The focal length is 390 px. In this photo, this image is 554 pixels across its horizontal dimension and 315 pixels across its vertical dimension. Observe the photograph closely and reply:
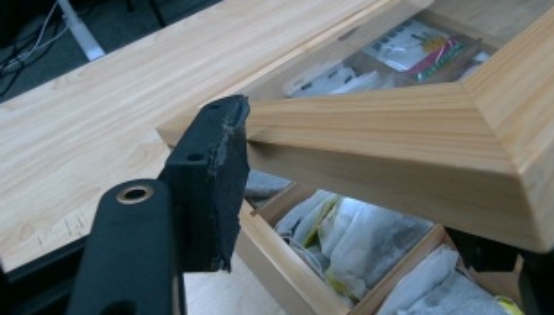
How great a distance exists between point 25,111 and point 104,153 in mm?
121

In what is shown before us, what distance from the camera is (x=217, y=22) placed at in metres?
0.47

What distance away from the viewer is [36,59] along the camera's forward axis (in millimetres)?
1701

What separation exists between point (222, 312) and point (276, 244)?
0.09 meters

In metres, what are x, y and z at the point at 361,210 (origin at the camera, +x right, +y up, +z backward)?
(0.044, -0.027, -0.197)

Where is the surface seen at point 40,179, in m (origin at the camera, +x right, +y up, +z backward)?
(-0.196, -0.018, -0.337)

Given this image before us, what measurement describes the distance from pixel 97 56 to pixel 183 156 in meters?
1.75

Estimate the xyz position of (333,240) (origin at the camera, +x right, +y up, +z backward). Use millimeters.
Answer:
(29, -42, -198)

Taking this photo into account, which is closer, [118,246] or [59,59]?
[118,246]

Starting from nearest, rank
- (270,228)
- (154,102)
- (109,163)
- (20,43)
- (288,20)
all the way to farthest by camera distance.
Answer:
1. (270,228)
2. (109,163)
3. (154,102)
4. (288,20)
5. (20,43)

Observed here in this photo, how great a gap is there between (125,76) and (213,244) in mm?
382

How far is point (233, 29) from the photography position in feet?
1.50

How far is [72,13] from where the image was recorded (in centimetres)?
173.4

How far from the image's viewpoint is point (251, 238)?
0.628 ft

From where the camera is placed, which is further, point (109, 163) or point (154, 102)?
point (154, 102)

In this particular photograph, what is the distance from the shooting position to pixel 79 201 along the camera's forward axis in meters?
0.32

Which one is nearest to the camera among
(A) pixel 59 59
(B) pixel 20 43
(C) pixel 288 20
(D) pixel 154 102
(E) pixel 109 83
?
(D) pixel 154 102

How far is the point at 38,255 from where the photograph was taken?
0.29 m

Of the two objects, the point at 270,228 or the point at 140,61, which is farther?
the point at 140,61

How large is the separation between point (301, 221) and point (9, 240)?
0.23 meters

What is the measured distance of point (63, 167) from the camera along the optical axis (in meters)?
0.34

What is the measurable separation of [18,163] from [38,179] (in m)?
0.03

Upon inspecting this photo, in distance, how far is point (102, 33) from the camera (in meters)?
1.78
